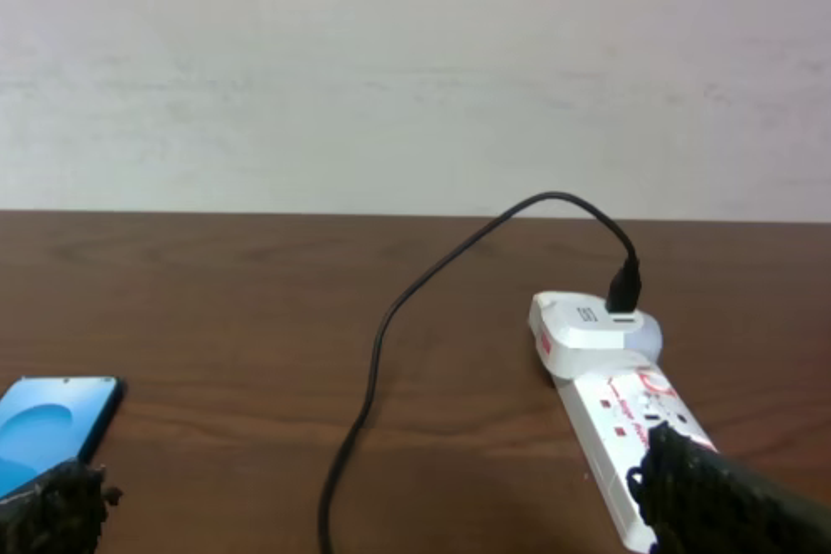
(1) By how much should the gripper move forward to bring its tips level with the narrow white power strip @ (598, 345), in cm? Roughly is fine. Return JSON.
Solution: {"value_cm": 21}
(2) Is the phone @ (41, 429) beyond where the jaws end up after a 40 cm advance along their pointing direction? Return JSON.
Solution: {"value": false}
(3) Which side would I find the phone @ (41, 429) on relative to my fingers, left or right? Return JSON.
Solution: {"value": "left"}
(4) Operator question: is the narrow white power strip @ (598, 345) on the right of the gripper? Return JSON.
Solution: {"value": true}
